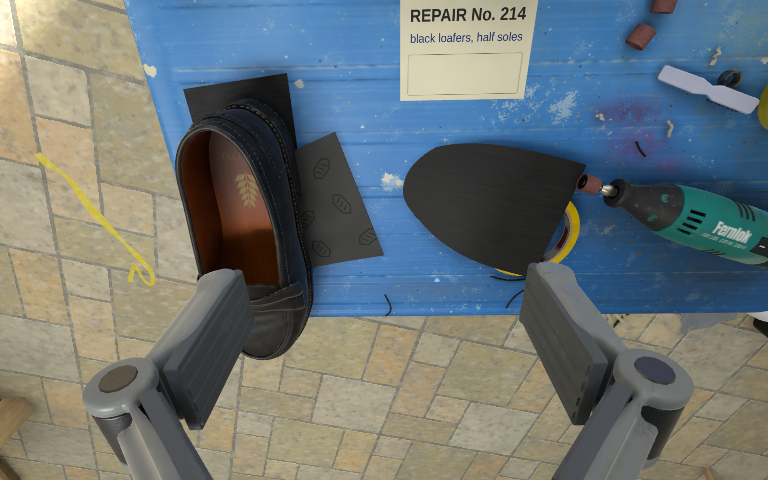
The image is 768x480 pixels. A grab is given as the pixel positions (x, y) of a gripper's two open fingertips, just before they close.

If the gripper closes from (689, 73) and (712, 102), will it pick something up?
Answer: No

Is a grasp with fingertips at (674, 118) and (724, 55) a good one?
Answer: Yes

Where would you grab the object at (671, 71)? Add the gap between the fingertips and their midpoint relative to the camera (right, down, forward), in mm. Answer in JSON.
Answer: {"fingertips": [[685, 109], [716, 65]], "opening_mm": 34, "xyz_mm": [250, -120, 301]}

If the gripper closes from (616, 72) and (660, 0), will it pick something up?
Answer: No

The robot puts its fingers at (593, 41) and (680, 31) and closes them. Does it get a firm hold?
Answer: Yes

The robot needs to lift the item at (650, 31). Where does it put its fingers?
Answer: [[618, 24], [655, 49]]

